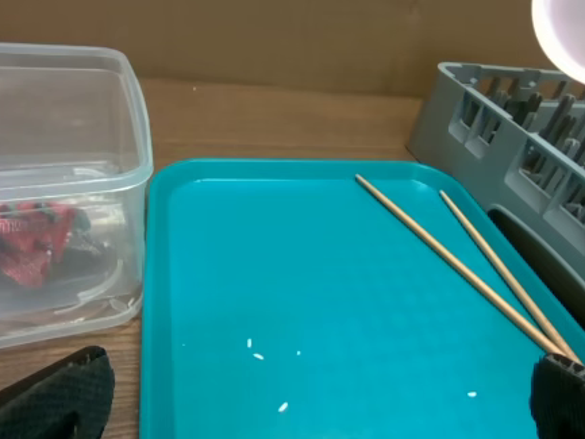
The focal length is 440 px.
* **farther of the spot at x=219, y=3 and the spot at x=99, y=257:** The spot at x=219, y=3
* **camera depth of the spot at x=369, y=116:** 574 millimetres
* **the spot at x=219, y=3 ↔ the spot at x=457, y=401 distance:** 489 millimetres
* **viewer distance to the spot at x=100, y=292:** 275 millimetres
* **the spot at x=146, y=4 compared to the spot at x=96, y=368, nearer:** The spot at x=96, y=368
* **distance between the spot at x=146, y=4 and the spot at x=96, y=368:** 519 millimetres
* **real distance the spot at x=100, y=292 to the spot at x=369, y=116:** 411 millimetres
* **the spot at x=457, y=401 distance from lens:** 262 millimetres
